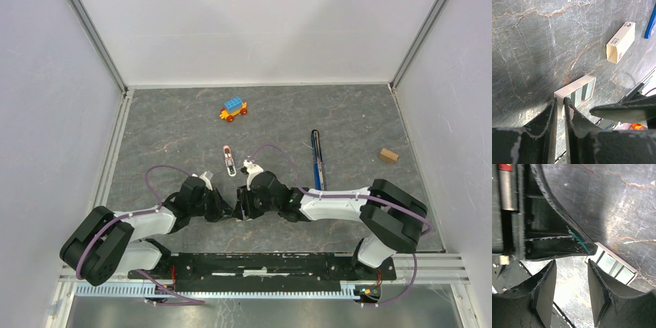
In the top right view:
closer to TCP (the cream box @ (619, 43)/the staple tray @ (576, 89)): staple tray
